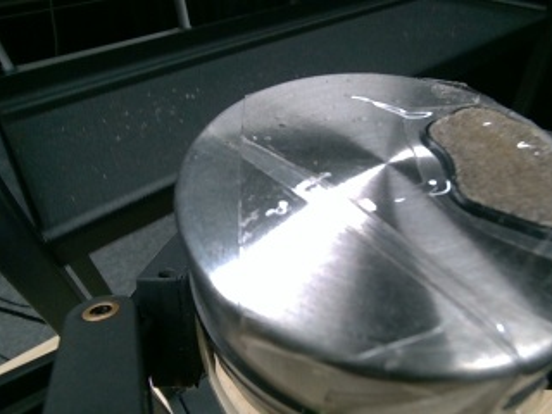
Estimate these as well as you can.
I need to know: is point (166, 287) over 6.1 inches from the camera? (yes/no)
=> No.
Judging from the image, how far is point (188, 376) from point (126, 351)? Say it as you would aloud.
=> One inch.
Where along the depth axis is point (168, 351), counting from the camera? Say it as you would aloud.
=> Four inches.
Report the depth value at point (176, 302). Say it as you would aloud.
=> Four inches.
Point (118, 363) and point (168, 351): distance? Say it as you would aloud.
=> One inch.
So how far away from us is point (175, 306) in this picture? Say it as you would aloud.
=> Four inches.
